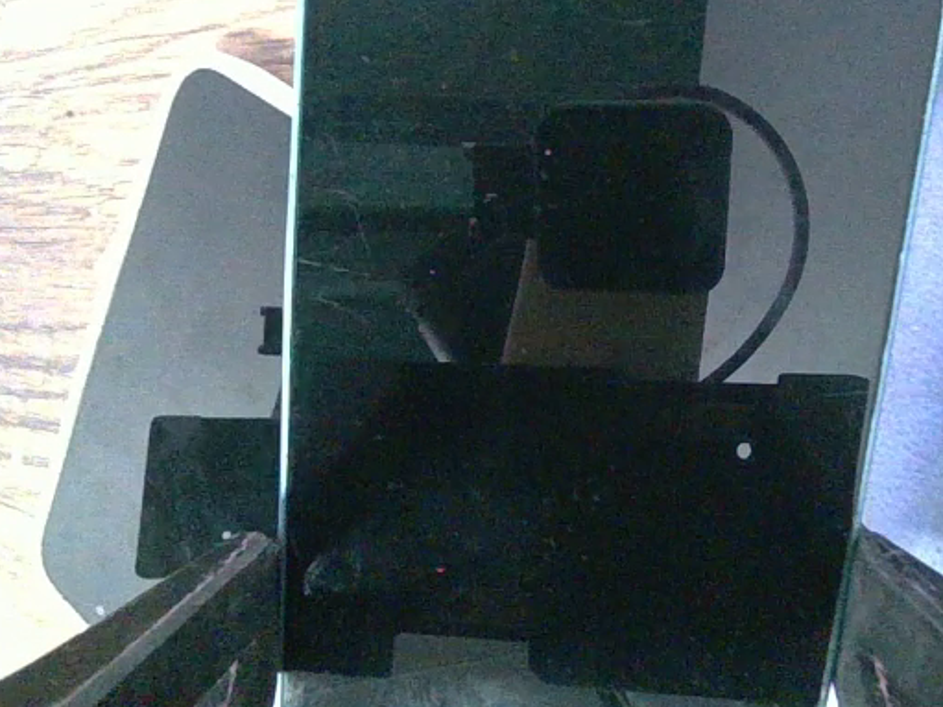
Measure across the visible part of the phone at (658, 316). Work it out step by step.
Actual size: about 6.9 cm
Opposite edges: (287, 299), (888, 327)
Size in the image = sqrt((888 - 287)^2 + (327 - 299)^2) = 602 px
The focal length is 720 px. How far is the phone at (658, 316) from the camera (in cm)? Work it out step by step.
Depth = focal length * actual size / size in the image = 720 * 6.9 / 602 = 8.3 cm
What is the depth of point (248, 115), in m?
0.14
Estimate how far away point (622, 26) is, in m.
0.08
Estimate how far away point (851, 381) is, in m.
0.08
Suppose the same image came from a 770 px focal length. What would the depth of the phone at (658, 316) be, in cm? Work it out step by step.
Depth = focal length * actual size / size in the image = 770 * 6.9 / 602 = 8.8 cm
